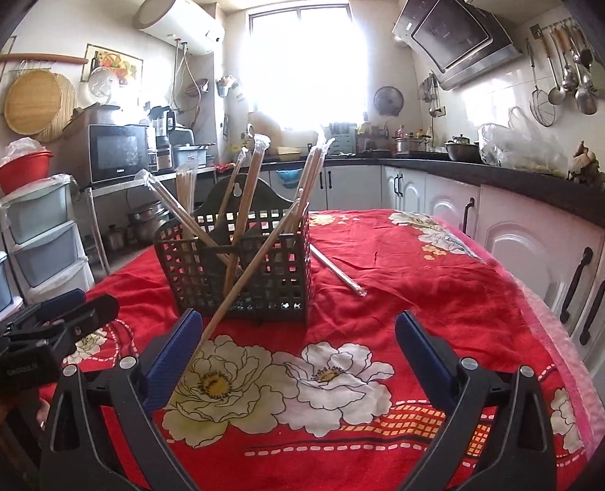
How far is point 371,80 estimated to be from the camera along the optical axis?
1.815 m

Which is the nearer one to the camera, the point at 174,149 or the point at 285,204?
the point at 285,204

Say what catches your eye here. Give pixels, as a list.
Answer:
- dark grid basket (242, 271)

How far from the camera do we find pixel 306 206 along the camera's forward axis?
0.224m

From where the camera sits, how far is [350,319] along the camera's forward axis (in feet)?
0.812

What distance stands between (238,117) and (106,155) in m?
1.635

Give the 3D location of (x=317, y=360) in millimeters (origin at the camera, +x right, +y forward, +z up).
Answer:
(14, 202, -106)

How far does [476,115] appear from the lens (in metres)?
1.011

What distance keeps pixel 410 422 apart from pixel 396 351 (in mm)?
81

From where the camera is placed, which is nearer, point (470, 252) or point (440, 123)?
point (470, 252)

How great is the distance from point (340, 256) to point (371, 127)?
1946 mm

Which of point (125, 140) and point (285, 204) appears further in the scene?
point (125, 140)

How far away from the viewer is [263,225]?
294 millimetres

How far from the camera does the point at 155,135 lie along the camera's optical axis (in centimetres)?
104.4

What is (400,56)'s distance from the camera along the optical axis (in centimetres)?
166.5

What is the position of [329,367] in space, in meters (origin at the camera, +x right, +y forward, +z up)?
(0.024, 0.192, -0.108)

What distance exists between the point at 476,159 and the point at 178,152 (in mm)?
1592

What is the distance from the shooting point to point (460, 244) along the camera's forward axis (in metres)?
0.416
